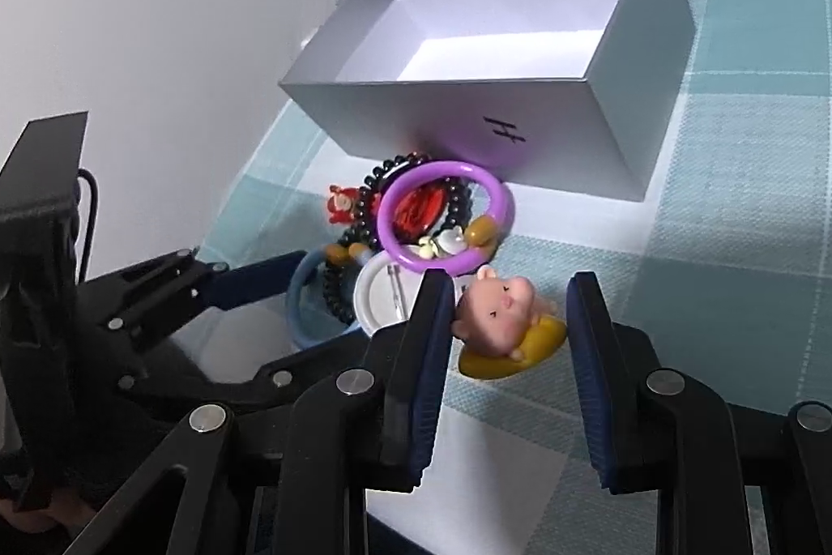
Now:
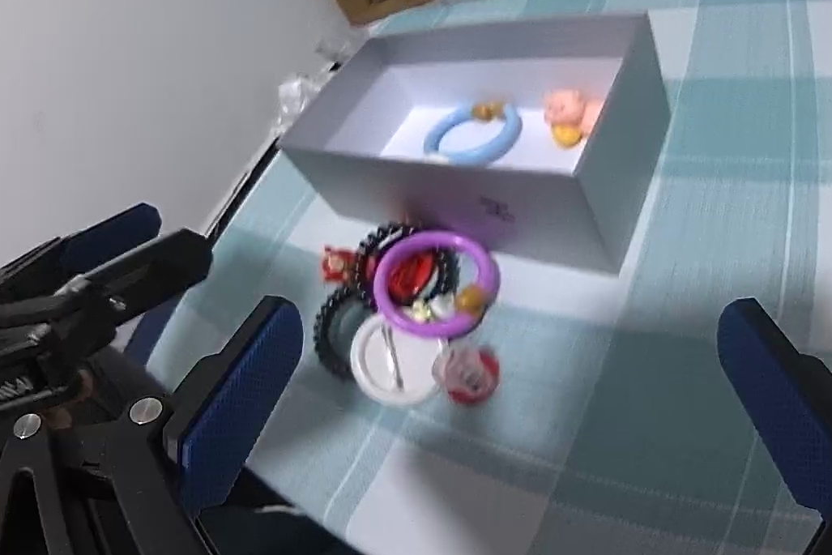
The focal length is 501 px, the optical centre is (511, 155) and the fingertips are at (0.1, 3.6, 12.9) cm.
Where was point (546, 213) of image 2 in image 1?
[559, 130]
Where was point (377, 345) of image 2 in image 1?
[382, 286]
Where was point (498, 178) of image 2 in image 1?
[504, 92]
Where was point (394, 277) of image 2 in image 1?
[401, 212]
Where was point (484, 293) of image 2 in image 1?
[495, 225]
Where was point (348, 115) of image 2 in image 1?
[355, 48]
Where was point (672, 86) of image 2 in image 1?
out of view
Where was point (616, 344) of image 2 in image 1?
[644, 275]
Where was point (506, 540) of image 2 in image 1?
[521, 501]
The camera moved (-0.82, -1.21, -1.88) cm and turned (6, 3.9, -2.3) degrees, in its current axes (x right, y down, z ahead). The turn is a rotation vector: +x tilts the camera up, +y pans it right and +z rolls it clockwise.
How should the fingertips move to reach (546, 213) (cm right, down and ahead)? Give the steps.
In image 1: (559, 130)
Lens distortion: small
Without the rotation = (559, 130) rotated by (-6, -3.9, 2.3) degrees = (525, 184)
Parallax in y = 184 − 213 = -29 px
Pixels from centre = 184 − 155 = 29 px
Depth = (focal length × move down − pixels from centre × move ahead) ÷ parallax = (501 × (-1.21) − 29 × (-1.88)) ÷ (-29) = (-606.21 − (-54.52)) ÷ (-29) = -551.69 ÷ (-29) = 19.0 cm
Right of the camera = (x − centre x) × depth ÷ focal length = (546 − 511) × 19.0 ÷ 501 = 1.3 cm
Down from the camera = (y − centre y) × depth ÷ focal length = (213 − 155) × 19.0 ÷ 501 = 2.2 cm
From the fingertips = (right, down, depth) − fingertips = (1.3, 2.2, 19.0) − (0.1, 3.6, 12.9) = (1.2, -1.4, 6.1) cm
Between the fingers? no
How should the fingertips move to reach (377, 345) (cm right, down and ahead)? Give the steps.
In image 1: (382, 286)
Lens distortion: too large to triangulate
Depth by eye ≈ 19.3 cm
Right of the camera ≈ -5.6 cm
Down from the camera ≈ 7.9 cm
From the fingertips = (right, down, depth) − fingertips = (-5.6, 7.9, 19.3) − (0.1, 3.6, 12.9) = (-5.7, 4.3, 6.4) cm
Between the fingers? no
